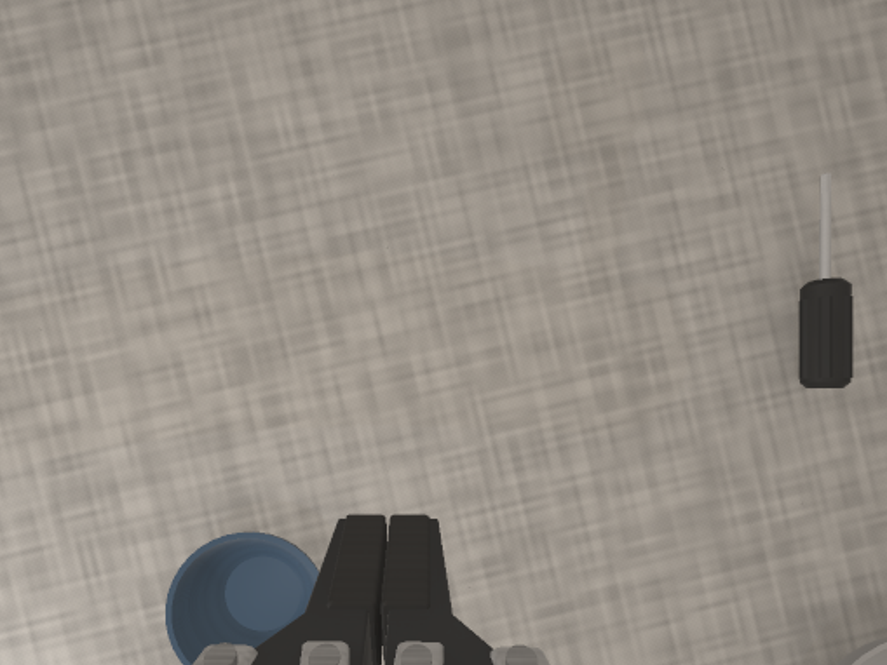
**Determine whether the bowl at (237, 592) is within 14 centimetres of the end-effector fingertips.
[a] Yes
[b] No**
[b] No

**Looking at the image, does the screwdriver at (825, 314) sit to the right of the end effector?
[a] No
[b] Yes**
[b] Yes

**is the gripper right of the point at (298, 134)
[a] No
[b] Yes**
[b] Yes

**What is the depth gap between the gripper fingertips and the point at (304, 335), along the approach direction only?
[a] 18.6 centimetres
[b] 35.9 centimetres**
[a] 18.6 centimetres

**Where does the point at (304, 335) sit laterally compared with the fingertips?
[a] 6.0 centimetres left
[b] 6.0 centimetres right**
[a] 6.0 centimetres left

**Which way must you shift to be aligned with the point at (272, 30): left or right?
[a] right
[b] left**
[b] left

